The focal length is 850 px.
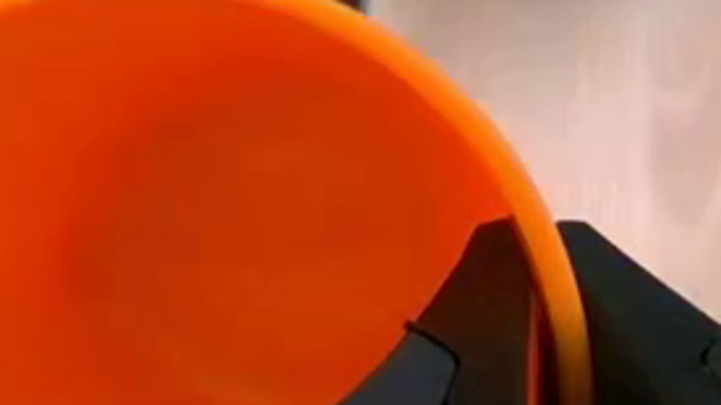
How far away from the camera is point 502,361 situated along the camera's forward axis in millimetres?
68

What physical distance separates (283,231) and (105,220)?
0.03 m

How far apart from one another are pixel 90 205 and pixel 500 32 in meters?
0.17

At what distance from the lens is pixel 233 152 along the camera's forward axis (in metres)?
0.12

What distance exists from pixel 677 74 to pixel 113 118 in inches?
8.22

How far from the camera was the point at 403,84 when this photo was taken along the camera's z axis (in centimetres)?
8.1

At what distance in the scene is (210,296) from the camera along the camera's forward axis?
134 millimetres

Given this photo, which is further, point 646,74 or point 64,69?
point 646,74

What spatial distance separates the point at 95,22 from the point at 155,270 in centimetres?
5.2

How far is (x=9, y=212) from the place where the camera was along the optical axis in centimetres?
11.4

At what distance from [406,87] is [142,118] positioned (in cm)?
4.9

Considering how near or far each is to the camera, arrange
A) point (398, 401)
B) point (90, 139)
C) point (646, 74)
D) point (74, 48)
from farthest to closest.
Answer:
point (646, 74) → point (90, 139) → point (74, 48) → point (398, 401)

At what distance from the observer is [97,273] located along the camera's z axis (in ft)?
0.43

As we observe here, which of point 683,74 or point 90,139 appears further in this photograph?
point 683,74

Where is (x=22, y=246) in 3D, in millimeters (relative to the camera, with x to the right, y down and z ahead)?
(-45, 6, 120)

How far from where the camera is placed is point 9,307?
121 millimetres

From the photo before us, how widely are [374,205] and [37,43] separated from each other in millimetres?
52

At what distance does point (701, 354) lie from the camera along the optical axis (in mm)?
68

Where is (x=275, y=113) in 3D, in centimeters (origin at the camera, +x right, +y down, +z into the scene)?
(-1.2, -1.3, 11.9)

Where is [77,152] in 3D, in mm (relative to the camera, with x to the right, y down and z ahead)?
(-37, -7, 115)

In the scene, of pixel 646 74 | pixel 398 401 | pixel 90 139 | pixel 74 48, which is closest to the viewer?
pixel 398 401

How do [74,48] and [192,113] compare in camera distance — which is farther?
[192,113]

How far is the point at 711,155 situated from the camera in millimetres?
264
